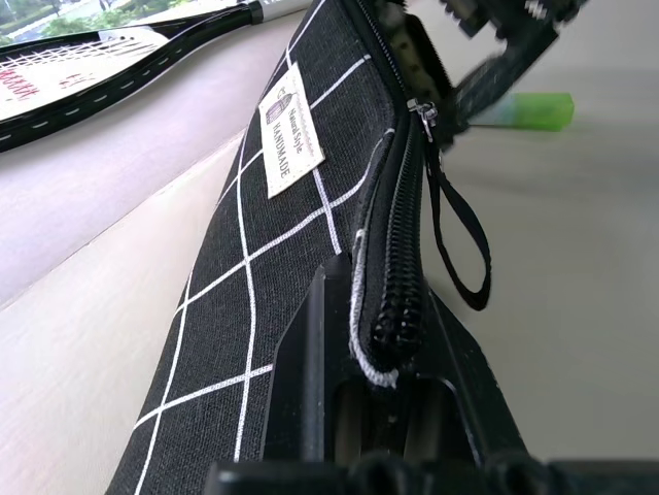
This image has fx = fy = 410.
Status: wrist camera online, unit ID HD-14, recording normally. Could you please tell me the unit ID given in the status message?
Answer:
The unit ID is HD-14.
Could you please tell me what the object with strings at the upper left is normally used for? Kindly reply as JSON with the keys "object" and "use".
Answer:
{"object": "racket", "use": "hitting a ball or shuttlecock in a racket sport"}
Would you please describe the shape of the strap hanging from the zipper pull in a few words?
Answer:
A long, narrow loop
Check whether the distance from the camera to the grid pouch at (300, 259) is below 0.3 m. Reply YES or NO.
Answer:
YES
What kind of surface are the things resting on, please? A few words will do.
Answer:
A plain, pale, smooth surface
